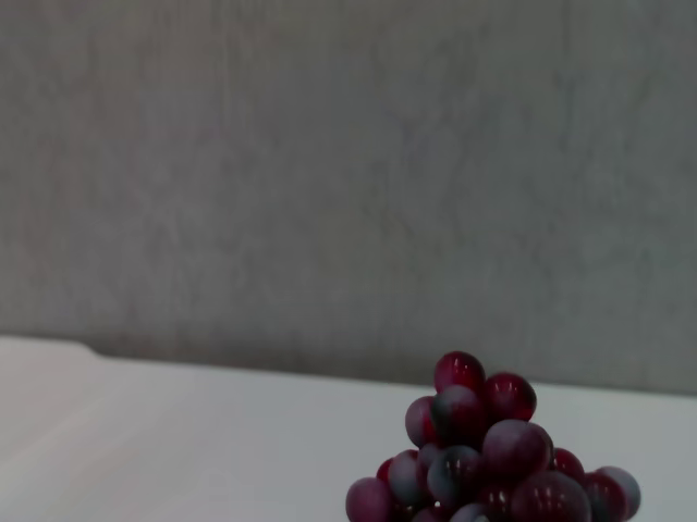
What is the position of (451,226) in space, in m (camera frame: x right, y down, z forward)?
(0.073, -0.027, 0.500)

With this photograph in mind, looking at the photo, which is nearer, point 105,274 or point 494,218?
point 494,218

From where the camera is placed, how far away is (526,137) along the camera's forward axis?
464 millimetres

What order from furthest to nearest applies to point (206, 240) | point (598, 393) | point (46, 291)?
1. point (46, 291)
2. point (206, 240)
3. point (598, 393)

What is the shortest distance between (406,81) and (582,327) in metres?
0.224

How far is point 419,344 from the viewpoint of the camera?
536 mm

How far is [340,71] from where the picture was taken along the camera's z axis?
49.5cm

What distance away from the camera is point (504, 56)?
453mm

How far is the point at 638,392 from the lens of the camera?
1.654 ft

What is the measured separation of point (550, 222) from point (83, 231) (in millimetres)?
406

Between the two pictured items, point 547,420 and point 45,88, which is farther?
point 45,88

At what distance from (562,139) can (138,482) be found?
36.2 centimetres

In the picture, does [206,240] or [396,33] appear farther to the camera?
[206,240]

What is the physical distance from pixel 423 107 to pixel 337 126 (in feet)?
0.227

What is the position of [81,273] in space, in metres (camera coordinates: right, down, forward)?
(-0.254, 0.010, 0.615)

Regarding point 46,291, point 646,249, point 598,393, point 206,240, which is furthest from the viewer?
point 46,291

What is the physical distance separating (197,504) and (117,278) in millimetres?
270

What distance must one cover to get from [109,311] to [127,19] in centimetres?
26.0

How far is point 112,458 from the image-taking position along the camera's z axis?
17.82 inches

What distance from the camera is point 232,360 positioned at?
0.593 metres

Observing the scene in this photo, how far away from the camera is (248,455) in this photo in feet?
1.477

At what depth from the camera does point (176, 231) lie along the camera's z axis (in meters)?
0.571

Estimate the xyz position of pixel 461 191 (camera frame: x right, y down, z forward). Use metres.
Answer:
(0.078, -0.053, 0.491)
